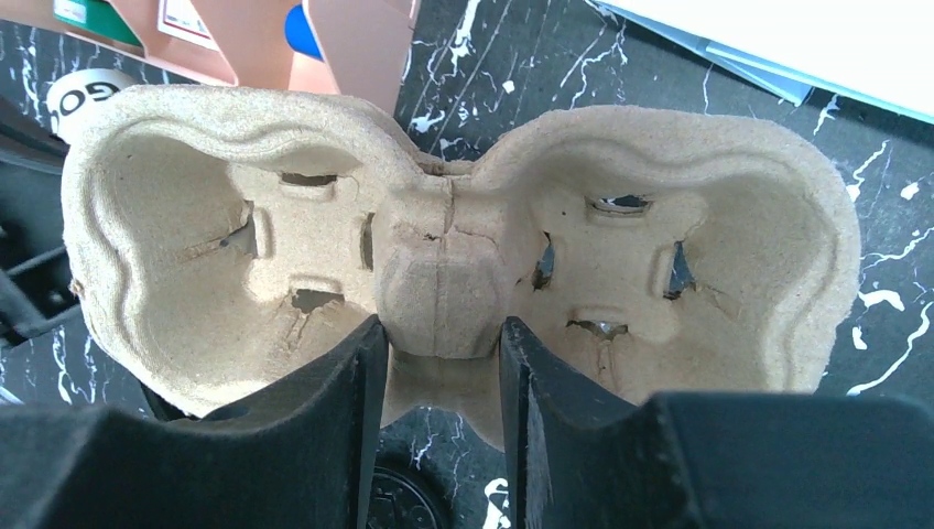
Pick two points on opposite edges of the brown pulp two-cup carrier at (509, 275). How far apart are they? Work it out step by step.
Physical size ~ 20.8 cm
Endpoints: (70, 255), (855, 291)
Size in pixels = sqrt((855 - 70)**2 + (291 - 255)**2) = 786 px
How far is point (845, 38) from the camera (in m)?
0.17
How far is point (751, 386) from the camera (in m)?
0.14
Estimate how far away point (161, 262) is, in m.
0.14
